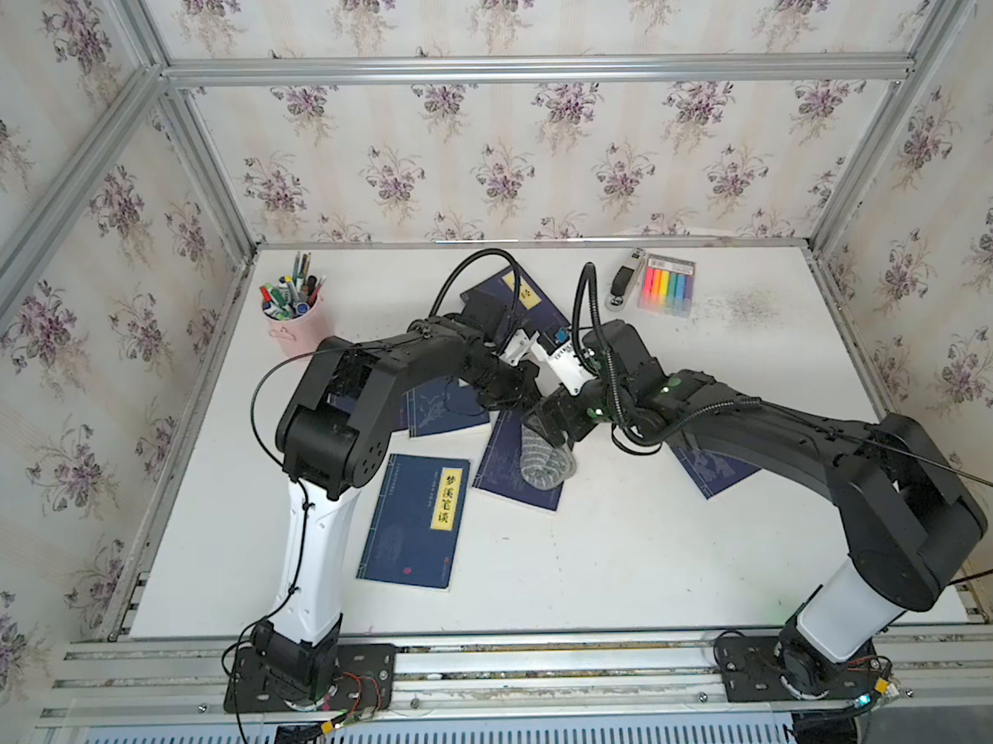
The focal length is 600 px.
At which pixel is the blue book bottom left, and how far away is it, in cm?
(411, 538), 85.3 cm
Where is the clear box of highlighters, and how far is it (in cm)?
(666, 283), 116.3 cm
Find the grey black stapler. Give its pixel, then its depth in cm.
(622, 283), 110.4 cm
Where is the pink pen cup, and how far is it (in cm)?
(296, 307), 98.7 cm
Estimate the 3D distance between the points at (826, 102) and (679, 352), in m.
0.506
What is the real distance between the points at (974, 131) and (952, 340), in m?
0.313
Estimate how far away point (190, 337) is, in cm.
108.4
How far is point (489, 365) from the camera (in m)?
0.883
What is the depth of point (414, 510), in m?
0.878
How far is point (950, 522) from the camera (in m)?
0.472
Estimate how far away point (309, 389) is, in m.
0.589
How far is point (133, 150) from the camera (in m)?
0.868
